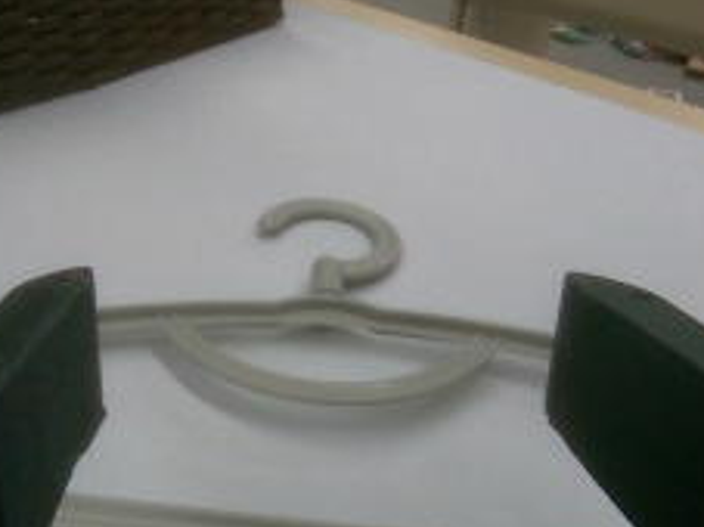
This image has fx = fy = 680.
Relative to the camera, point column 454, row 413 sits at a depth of 0.237 meters.
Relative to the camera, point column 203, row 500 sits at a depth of 0.199 meters.
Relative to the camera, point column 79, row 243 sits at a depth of 0.288 meters.
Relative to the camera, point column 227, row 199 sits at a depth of 0.327 meters.
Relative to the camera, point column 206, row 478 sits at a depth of 0.204 meters.
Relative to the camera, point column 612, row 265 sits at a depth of 0.318 meters.
